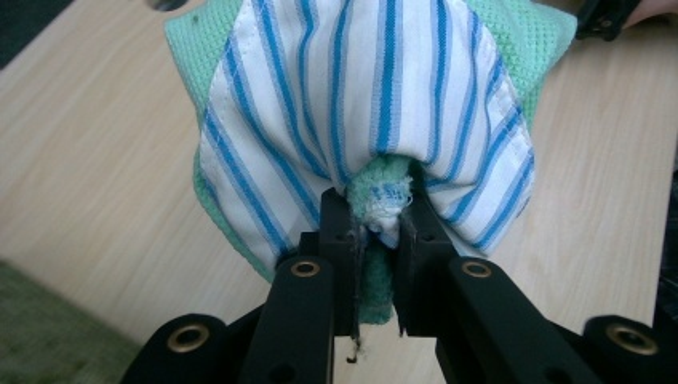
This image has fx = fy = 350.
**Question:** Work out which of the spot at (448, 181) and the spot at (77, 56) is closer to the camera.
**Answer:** the spot at (448, 181)

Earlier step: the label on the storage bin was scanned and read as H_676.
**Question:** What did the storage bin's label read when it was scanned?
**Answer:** The storage bin's label read H_676.

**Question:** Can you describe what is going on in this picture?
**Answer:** A black gripper is pinching a piece of fabric over a light wood-look tabletop. The fabric has a blue and white striped side and a textured green side. Part of a greenish floor shows at the lower left.

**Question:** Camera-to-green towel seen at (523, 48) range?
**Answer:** approximately 9.7cm

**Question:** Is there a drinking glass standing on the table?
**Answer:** No, there is no drinking glass on the table.

